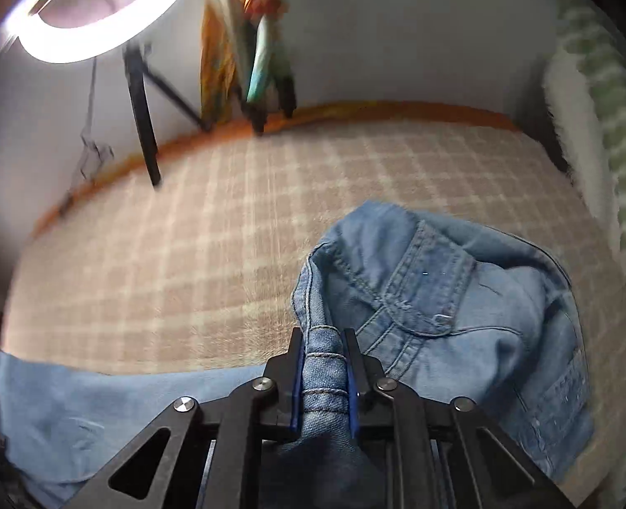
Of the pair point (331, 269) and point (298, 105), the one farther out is point (298, 105).
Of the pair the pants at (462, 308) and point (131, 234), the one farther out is point (131, 234).
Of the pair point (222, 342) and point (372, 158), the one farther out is point (372, 158).
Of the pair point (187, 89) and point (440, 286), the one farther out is point (187, 89).
